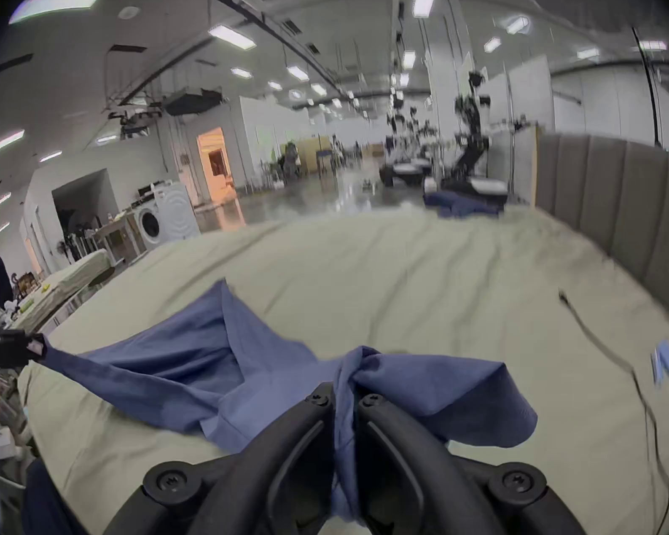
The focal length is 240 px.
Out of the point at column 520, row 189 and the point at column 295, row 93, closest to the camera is the point at column 520, row 189.
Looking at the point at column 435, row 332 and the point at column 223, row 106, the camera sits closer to the point at column 435, row 332.
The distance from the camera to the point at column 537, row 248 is 0.48 m.
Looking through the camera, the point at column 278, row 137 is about 6.76 m away.
